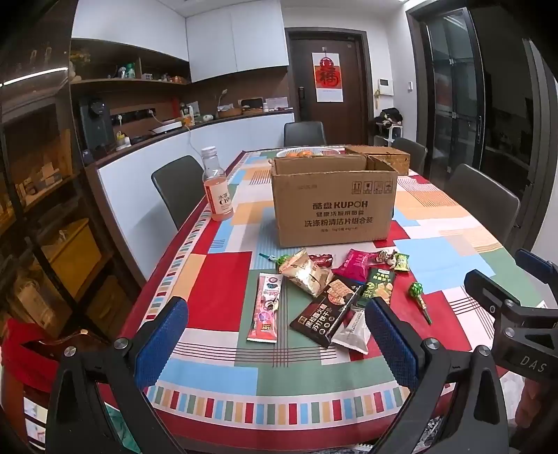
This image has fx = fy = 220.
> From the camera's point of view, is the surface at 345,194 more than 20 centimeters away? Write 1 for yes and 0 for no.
1
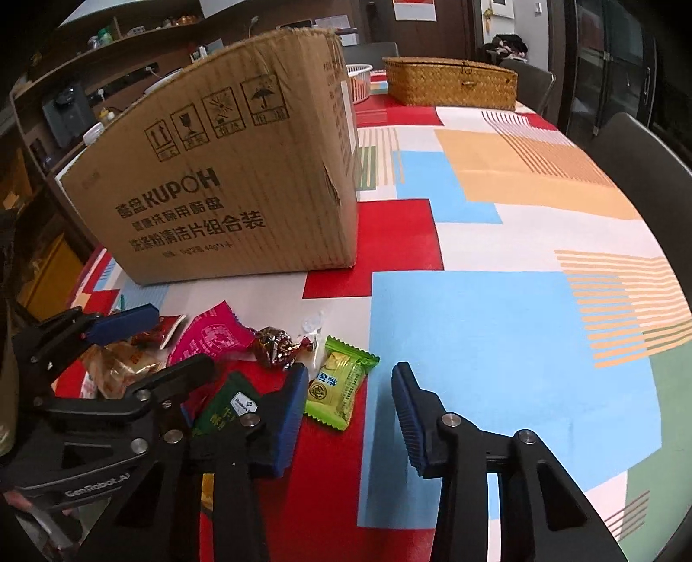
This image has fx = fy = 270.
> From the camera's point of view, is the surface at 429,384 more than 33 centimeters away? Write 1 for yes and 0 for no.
0
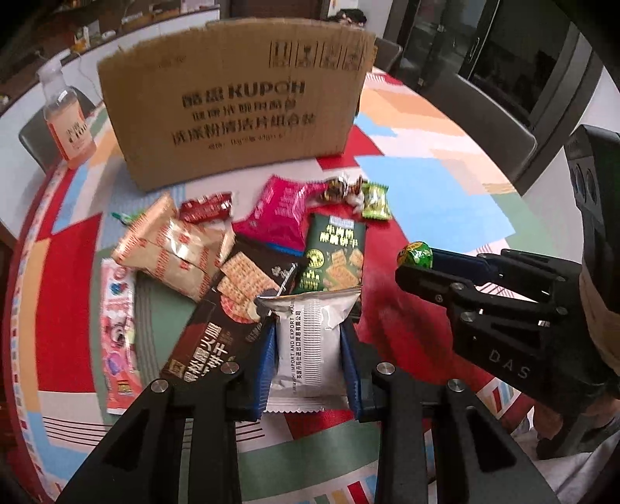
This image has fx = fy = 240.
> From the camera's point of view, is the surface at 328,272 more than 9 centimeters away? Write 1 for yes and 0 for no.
1
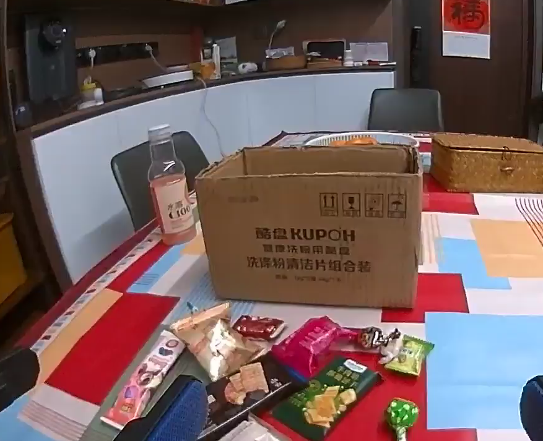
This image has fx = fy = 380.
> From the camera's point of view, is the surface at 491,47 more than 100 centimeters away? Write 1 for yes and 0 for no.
1
